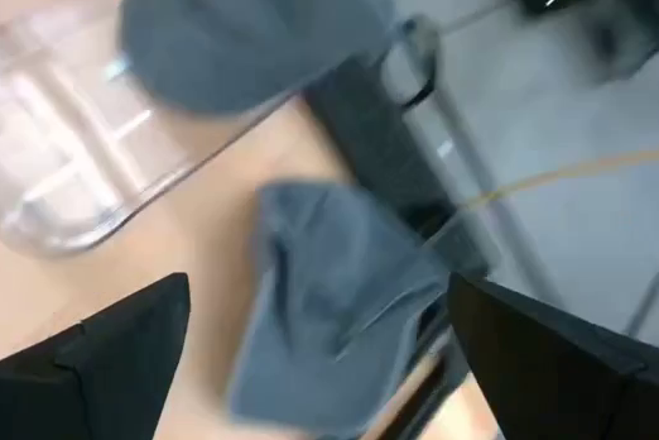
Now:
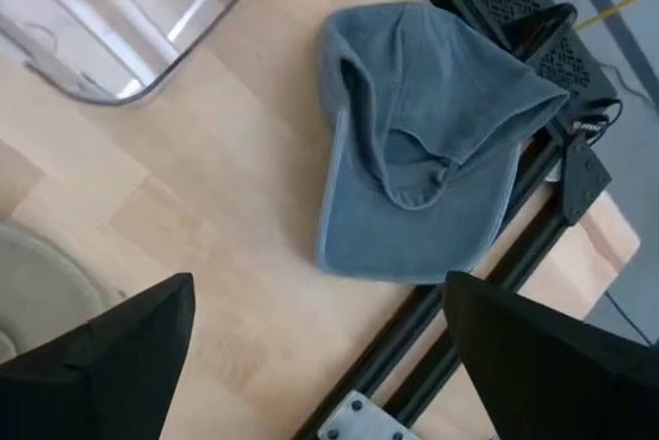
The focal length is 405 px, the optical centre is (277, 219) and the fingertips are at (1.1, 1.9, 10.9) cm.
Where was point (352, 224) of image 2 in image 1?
[263, 373]
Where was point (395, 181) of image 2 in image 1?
[306, 336]
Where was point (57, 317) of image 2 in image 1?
out of view
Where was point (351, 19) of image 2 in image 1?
[284, 192]
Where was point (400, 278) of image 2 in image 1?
[304, 428]
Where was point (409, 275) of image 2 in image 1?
[312, 426]
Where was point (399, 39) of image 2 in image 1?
[322, 213]
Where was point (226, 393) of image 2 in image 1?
out of view
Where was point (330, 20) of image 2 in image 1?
[266, 192]
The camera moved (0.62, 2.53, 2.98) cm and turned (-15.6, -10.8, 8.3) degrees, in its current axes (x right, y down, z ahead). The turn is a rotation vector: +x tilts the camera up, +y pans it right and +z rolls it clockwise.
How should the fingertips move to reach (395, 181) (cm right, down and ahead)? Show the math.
Match in image 1: (306, 336)
Lens distortion: small
With the camera's turn undone = (306, 336) rotated by (15.6, 10.8, -8.3) degrees = (391, 214)
Disparity in y = 214 - 181 = 33 px
Pixels from centre = 214 - 219 = -5 px
Depth = (focal length × move down - pixels from centre × move ahead) / disparity = (405 × 2.53 - (-5) × 2.98) / 33 = (1024.65 - (-14.9)) / 33 = 1039.55 / 33 = 31.5 cm
Right of the camera = (x - centre x) × depth / focal length = (395 - 277) × 31.5 / 405 = 9.2 cm
Down from the camera = (y - centre y) × depth / focal length = (181 - 219) × 31.5 / 405 = -3.0 cm
Offset = (right, down, depth) - fingertips = (9.2, -3.0, 31.5) - (1.1, 1.9, 10.9) = (8.1, -4.9, 20.6) cm
Between the fingers? no
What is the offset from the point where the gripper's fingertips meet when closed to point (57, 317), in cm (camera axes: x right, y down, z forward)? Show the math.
Match in image 1: out of view, so can't triangulate
Estimated depth ≈ 27.4 cm
Right of the camera = (x - centre x) × depth / focal length = (57 - 277) × 27.4 / 405 = -14.9 cm
Down from the camera = (y - centre y) × depth / focal length = (317 - 219) × 27.4 / 405 = 6.6 cm
Offset = (right, down, depth) - fingertips = (-14.9, 6.6, 27.4) - (1.1, 1.9, 10.9) = (-16.0, 4.7, 16.5) cm
Between the fingers? no
